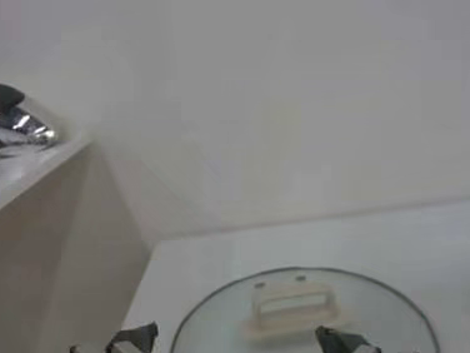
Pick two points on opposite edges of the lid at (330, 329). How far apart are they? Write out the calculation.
True size ≈ 28.2 cm
Opposite edges: (191, 311), (437, 344)
Size in pixels = √((437 − 191)² + (344 − 311)²) = 248 px
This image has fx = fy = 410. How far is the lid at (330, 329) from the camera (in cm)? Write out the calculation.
Depth = focal length × true size ÷ size in pixels = 410 × 28.2 ÷ 248 = 46.6 cm
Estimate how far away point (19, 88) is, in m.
0.640
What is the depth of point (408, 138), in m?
0.637
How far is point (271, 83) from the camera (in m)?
0.614
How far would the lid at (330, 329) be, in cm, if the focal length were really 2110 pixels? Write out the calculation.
Depth = focal length × true size ÷ size in pixels = 2110 × 28.2 ÷ 248 = 239.9 cm
